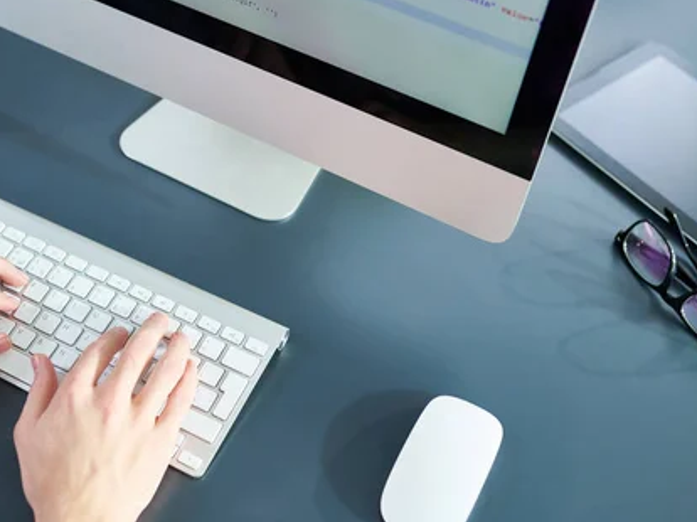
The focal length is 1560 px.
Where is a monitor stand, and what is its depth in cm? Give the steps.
Position in the image: (219, 160)
Edges: (130, 125), (303, 196)
Span in pixels = sqrt((303 - 130)^2 + (196 - 125)^2) = 187 px
True span: about 15.9 cm
Depth = focal length * true span / span in pixels = 1560 * 15.9 / 187 = 132.6 cm
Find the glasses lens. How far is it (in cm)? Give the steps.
Position in the image: (649, 253)
Edges: (637, 224), (660, 283)
Span in pixels = sqrt((660 - 637)^2 + (283 - 224)^2) = 63 px
True span: about 5.2 cm
Depth = focal length * true span / span in pixels = 1560 * 5.2 / 63 = 128.8 cm
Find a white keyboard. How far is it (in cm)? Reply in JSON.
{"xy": [105, 303], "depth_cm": 119.4}
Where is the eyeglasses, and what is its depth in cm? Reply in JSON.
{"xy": [692, 276], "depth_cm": 126.3}
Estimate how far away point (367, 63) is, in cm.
112.7
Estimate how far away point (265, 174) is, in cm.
131.7
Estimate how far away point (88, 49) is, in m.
1.257
